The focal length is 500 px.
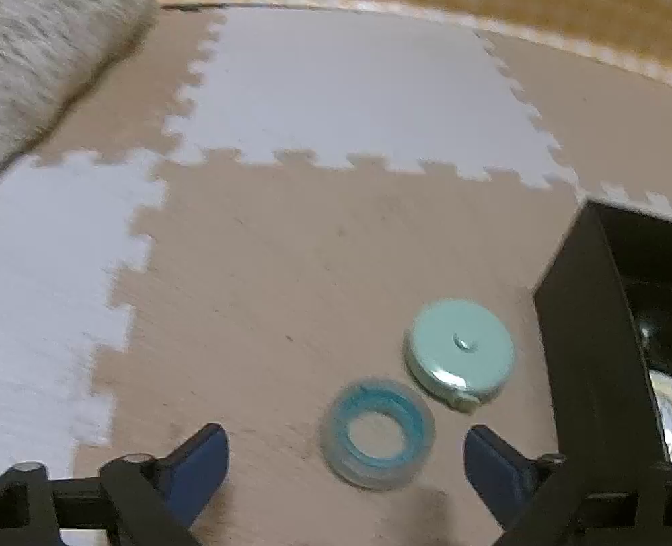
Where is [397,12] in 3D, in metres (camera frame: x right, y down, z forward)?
(0.068, -0.299, 0.516)

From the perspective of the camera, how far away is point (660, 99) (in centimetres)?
50.3

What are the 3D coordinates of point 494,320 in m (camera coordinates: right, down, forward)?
(0.075, 0.022, 0.228)

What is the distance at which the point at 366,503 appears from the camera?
17.8 cm

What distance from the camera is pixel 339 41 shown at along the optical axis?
44.9 centimetres

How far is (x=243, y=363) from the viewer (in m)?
0.214

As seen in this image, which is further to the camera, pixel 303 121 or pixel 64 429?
pixel 303 121

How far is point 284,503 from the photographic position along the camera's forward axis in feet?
0.574

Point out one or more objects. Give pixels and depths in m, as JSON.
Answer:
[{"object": "box", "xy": [584, 338], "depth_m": 0.194}]

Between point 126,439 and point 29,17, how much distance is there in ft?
0.910

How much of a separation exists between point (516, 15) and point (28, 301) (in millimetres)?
569

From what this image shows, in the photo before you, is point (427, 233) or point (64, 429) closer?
point (64, 429)

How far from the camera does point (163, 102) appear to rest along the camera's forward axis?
1.138 feet

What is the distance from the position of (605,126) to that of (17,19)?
19.29 inches

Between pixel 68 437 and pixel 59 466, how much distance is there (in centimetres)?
1.3

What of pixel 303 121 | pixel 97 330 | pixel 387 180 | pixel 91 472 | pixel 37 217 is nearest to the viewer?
pixel 91 472

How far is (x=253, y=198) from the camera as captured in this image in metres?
0.284

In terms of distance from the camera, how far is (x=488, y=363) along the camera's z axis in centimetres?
21.1
